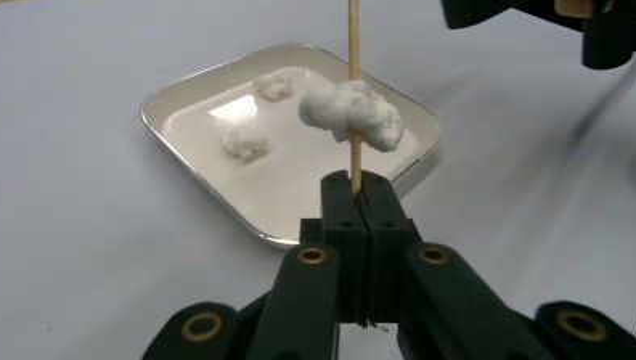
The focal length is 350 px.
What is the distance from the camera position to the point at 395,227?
7.8 centimetres

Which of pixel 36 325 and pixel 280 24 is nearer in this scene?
pixel 36 325

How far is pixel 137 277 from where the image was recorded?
0.156 metres

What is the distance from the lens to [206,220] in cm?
18.1

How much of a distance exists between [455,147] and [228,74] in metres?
0.170

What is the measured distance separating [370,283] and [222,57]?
0.871 feet

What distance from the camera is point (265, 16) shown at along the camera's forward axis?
0.357 meters

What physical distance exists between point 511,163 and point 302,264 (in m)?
0.221

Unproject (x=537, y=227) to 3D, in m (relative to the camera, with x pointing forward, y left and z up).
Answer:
(0.203, -0.128, -0.028)

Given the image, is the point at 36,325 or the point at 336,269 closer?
the point at 336,269

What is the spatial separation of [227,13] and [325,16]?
0.102m

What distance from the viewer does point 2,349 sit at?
0.131m

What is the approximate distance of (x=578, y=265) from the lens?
0.613ft

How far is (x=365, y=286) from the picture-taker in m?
0.081

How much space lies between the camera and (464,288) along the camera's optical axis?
0.061 meters

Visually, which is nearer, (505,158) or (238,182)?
(238,182)

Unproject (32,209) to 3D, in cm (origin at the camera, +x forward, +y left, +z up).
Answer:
(17.3, 14.4, -1.5)

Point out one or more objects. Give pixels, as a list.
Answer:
- thin wooden skewer (354, 66)
